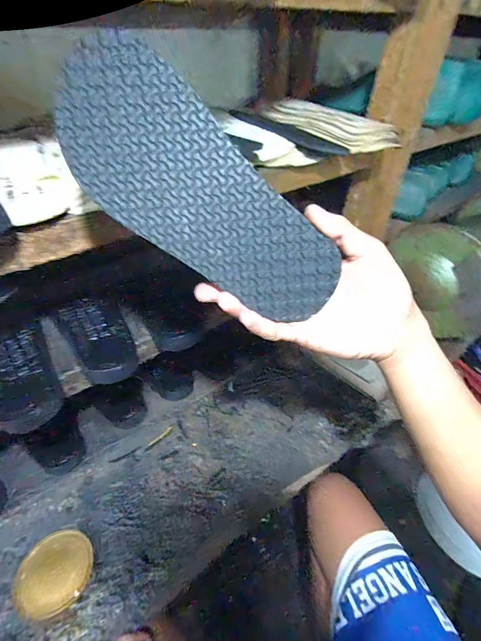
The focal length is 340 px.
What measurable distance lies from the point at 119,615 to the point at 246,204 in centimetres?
52.6

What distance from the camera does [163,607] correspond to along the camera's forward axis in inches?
17.80

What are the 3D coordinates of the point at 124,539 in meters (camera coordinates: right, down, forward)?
(-0.171, 0.323, 0.493)

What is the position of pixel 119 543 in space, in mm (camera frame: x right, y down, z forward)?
(-177, 326, 488)

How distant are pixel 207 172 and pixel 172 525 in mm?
509

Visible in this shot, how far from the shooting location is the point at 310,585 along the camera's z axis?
1.662 ft

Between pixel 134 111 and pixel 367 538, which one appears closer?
pixel 134 111

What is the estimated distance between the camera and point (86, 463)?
57.0 centimetres

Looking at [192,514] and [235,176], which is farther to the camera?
[192,514]

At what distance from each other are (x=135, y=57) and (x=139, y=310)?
0.483m

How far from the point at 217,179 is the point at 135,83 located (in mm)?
81

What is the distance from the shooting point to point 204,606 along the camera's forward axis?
1.530 ft

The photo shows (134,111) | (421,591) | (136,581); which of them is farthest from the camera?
(421,591)

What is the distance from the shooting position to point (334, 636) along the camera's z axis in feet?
1.564

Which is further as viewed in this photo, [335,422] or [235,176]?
[335,422]

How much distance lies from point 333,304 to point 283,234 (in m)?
0.070

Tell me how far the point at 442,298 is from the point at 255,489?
21.76 inches

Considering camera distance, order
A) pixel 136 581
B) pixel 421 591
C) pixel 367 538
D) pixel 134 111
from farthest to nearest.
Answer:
pixel 367 538
pixel 421 591
pixel 136 581
pixel 134 111

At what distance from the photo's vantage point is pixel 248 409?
0.653m

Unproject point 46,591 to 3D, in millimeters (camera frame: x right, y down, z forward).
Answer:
(-253, 354, 437)

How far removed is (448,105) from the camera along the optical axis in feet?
1.997

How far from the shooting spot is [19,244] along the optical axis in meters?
0.321

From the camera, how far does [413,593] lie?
0.504 metres
